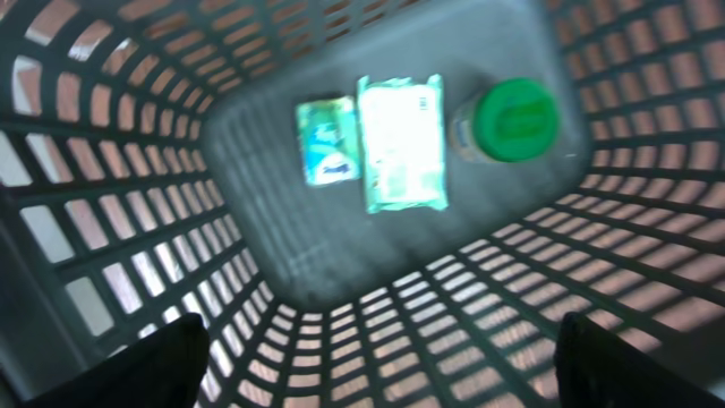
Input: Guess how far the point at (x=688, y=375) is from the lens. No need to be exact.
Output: 15 centimetres
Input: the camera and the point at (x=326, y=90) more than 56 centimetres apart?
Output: no
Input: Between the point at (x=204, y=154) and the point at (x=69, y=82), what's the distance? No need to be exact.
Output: 15 centimetres
